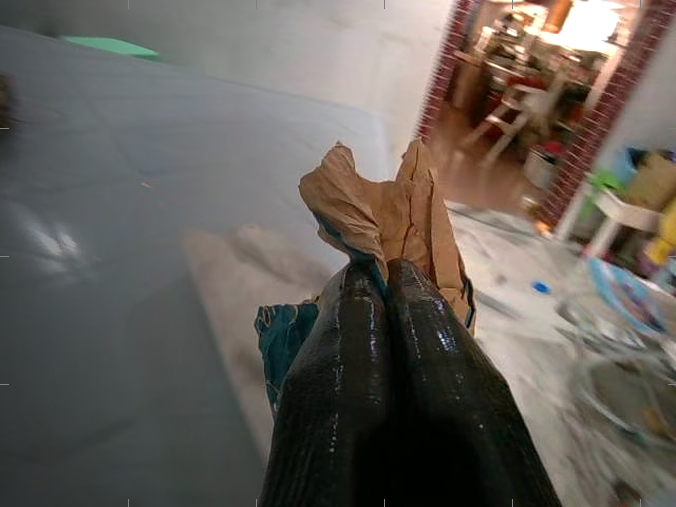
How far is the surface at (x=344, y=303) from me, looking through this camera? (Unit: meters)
0.076
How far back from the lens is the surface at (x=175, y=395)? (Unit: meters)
0.190
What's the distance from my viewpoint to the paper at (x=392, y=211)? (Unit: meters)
0.123
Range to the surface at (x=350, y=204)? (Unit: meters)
0.105
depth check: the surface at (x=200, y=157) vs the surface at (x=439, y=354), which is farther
surface at (x=200, y=157)
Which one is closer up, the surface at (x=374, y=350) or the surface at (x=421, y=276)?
surface at (x=374, y=350)
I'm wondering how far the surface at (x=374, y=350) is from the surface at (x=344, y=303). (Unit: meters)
0.014
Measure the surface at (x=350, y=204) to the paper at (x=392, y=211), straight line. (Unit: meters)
0.022
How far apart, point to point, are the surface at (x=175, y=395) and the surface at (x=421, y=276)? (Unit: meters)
0.143
